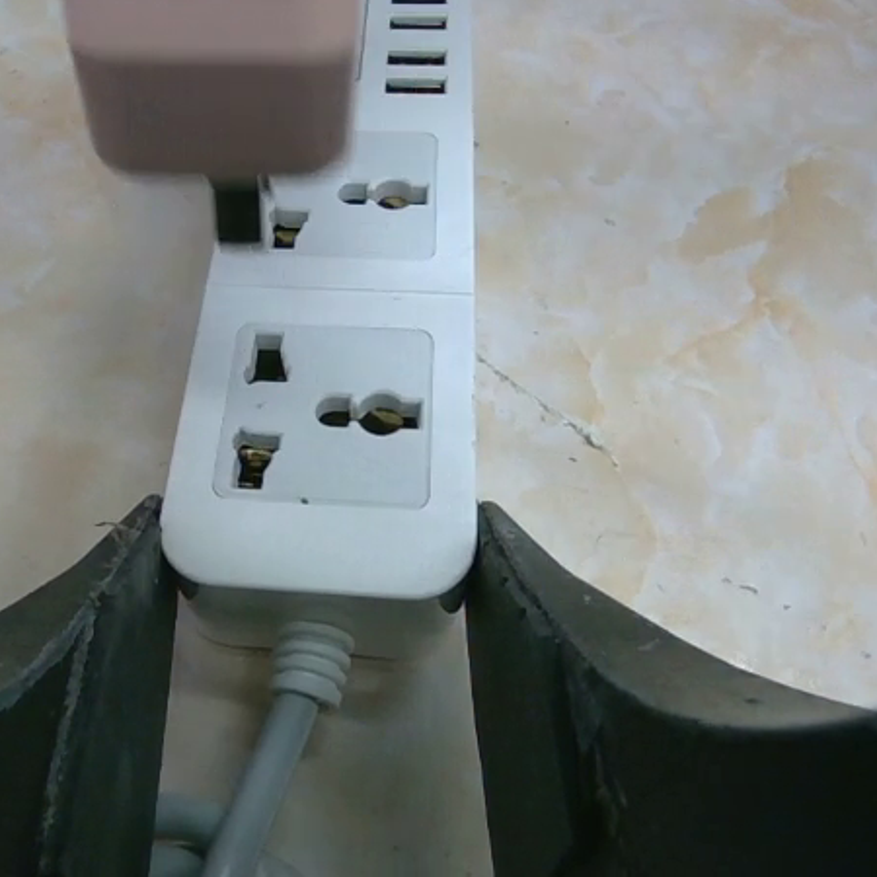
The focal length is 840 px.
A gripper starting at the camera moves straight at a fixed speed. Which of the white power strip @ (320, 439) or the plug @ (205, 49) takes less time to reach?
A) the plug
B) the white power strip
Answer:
A
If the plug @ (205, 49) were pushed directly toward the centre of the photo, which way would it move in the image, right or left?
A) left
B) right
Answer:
B
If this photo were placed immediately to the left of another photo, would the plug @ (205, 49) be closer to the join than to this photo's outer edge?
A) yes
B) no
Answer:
B
